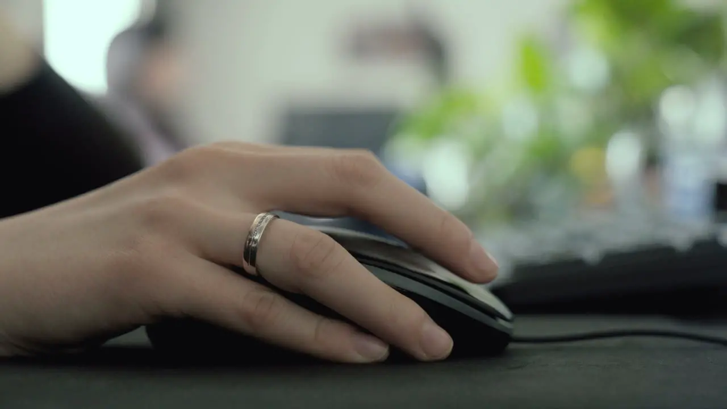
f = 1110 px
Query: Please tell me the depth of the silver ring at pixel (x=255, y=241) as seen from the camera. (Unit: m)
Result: 0.338
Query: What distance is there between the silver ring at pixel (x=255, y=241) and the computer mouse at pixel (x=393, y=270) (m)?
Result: 0.044
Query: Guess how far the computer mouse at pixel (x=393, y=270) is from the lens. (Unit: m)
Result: 0.347
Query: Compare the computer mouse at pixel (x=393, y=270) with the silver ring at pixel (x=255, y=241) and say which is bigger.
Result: computer mouse
